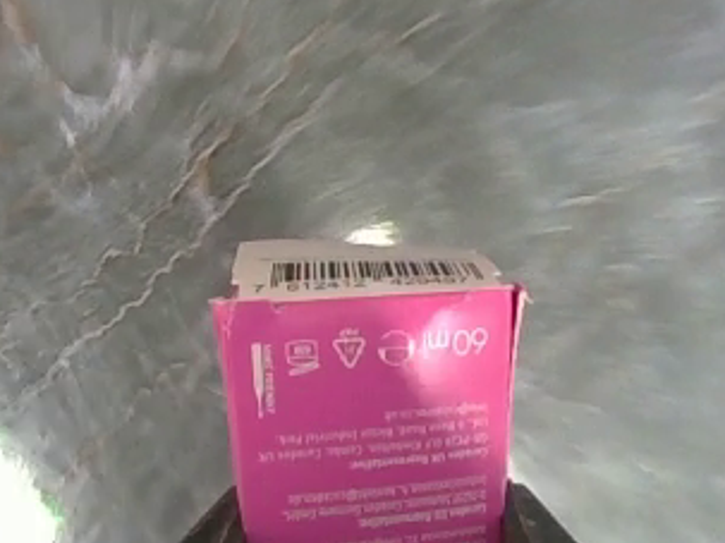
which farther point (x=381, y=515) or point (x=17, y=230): point (x=17, y=230)
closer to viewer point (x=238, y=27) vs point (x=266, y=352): point (x=266, y=352)
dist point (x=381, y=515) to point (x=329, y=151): 10.8 centimetres
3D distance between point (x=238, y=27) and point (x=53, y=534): 11.8 centimetres
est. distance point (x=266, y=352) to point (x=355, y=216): 10.2 centimetres
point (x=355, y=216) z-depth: 21.4 centimetres
